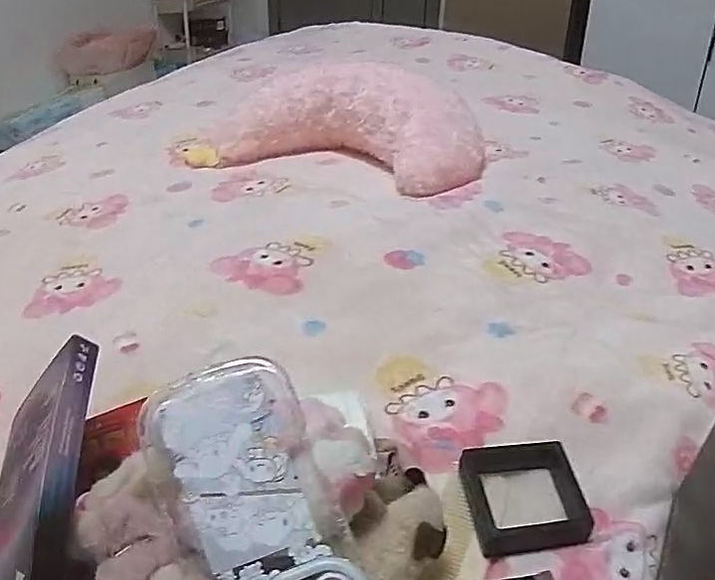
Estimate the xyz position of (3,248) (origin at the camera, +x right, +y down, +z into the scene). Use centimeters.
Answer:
(-36.9, -6.6, 57.3)

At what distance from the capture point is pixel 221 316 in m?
0.469

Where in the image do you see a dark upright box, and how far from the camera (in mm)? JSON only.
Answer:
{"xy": [38, 512], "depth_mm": 250}

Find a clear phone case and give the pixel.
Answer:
(247, 463)

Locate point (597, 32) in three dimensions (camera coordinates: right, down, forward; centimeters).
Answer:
(71.1, -86.0, 172.3)

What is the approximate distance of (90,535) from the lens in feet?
0.842

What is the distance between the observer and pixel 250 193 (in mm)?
658

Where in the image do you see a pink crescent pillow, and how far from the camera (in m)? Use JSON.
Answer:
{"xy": [356, 125], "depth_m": 0.734}

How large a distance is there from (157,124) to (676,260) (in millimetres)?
706

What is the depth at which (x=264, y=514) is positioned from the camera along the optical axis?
246mm

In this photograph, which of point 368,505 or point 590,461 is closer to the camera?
point 368,505

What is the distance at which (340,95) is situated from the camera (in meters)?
0.734

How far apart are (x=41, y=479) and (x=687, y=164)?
86.6 centimetres

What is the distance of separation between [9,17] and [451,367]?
82.24 inches

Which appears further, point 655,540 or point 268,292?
point 268,292

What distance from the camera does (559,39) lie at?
1846 millimetres

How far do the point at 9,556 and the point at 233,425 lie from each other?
0.138 metres

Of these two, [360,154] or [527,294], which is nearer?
[527,294]

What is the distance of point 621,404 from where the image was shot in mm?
397

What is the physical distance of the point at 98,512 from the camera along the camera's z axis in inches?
10.39
